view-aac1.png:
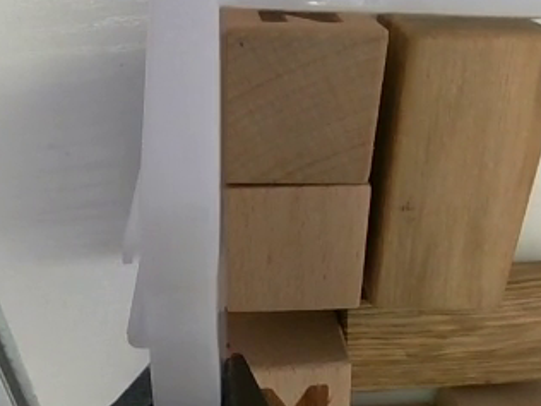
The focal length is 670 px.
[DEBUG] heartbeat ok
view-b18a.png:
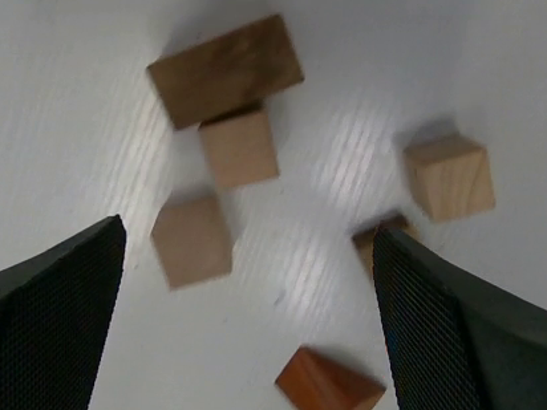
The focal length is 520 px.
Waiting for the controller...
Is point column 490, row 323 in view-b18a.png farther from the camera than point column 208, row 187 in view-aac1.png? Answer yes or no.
No
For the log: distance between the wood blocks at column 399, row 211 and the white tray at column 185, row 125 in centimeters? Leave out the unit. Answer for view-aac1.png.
5.8
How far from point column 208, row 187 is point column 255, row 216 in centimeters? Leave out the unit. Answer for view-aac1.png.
4.1
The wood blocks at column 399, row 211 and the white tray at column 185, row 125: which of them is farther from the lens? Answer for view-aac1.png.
wood blocks
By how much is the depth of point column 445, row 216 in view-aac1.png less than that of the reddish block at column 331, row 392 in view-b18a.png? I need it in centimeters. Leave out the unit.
13.7
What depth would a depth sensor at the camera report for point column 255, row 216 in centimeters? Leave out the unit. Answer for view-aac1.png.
14.0
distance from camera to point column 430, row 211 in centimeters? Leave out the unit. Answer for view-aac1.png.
14.2
